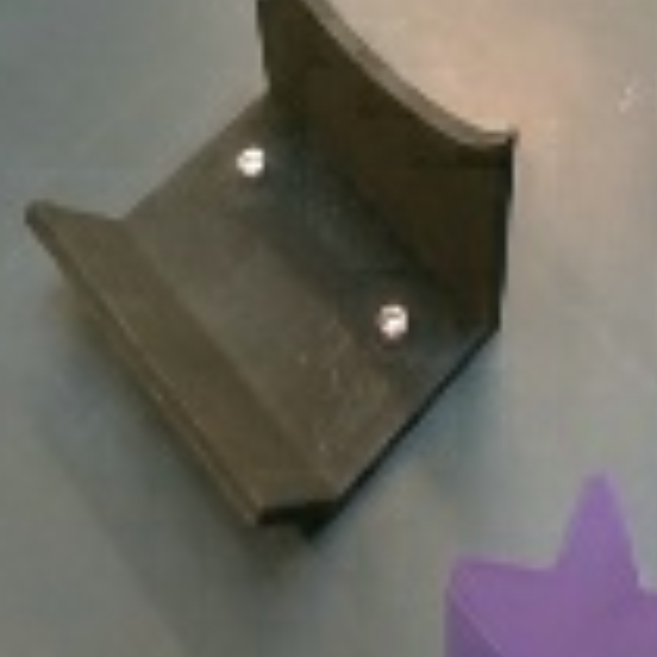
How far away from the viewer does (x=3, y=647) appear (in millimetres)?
306

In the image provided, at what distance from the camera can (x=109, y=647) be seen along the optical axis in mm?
303

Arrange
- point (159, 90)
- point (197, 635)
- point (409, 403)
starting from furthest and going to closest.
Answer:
1. point (159, 90)
2. point (409, 403)
3. point (197, 635)

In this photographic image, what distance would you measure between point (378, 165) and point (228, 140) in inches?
2.63

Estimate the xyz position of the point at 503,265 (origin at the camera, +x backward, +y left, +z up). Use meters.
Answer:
(-0.318, -0.058, 0.015)

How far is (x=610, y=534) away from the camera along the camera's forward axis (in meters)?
0.143

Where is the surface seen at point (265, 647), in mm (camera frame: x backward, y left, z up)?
(-298, 18, -72)

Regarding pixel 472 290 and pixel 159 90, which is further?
pixel 159 90

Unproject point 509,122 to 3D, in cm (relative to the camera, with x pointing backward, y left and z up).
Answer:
(-38.1, -7.2, 6.1)

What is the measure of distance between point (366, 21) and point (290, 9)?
76 mm

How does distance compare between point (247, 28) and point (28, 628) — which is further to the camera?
point (247, 28)

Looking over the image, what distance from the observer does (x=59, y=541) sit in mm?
319

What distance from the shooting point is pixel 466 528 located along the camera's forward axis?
0.308 meters

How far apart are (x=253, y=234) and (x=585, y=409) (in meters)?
0.127

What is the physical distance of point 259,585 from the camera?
0.307m

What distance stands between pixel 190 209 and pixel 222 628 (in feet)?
0.393

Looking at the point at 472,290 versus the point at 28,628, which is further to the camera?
the point at 472,290

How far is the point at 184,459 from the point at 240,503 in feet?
0.176

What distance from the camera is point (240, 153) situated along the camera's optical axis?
1.227ft

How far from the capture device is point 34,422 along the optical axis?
339mm

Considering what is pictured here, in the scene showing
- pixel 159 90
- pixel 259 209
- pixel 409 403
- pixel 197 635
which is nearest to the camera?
pixel 197 635

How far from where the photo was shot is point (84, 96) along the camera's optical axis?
1.322ft
